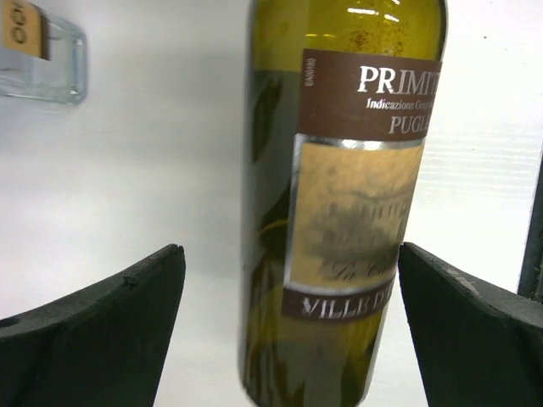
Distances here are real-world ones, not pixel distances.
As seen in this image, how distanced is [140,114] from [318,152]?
21.7 cm

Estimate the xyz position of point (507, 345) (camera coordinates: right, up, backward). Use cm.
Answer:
(4.7, -2.8, -6.9)

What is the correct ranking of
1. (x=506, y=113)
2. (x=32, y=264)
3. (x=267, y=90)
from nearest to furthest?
(x=267, y=90), (x=506, y=113), (x=32, y=264)

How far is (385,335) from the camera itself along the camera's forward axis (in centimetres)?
28.3

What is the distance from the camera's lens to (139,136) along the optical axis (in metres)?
0.296

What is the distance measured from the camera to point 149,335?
114mm

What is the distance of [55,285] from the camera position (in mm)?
333

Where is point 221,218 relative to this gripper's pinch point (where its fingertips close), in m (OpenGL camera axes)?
(-0.047, 0.007, -0.144)

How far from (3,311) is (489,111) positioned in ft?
1.445

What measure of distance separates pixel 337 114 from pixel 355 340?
8.8 centimetres

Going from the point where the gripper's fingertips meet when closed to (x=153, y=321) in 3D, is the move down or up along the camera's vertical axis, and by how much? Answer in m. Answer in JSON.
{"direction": "down", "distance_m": 0.018}

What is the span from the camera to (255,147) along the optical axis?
13.4 centimetres

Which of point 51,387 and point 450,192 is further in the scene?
point 450,192

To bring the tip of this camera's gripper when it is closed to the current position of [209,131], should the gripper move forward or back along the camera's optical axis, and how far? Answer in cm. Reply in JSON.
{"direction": "forward", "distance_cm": 13.5}

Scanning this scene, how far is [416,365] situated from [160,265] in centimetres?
24.4

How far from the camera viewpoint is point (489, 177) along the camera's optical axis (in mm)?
250

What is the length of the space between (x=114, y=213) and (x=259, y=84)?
0.227 metres

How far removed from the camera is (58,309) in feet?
0.284

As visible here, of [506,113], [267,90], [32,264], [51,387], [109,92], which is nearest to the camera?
[51,387]

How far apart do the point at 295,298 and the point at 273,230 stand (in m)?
0.027

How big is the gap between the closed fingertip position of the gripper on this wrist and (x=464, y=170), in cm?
17.2

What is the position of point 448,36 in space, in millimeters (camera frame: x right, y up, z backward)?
(121, 115, -242)

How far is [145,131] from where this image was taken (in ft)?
0.967

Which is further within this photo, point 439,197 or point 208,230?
point 208,230

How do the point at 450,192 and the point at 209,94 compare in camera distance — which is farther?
the point at 209,94

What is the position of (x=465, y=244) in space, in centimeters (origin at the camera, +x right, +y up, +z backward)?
(14.3, -3.0, -26.1)

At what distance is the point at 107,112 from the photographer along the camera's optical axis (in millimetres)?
299
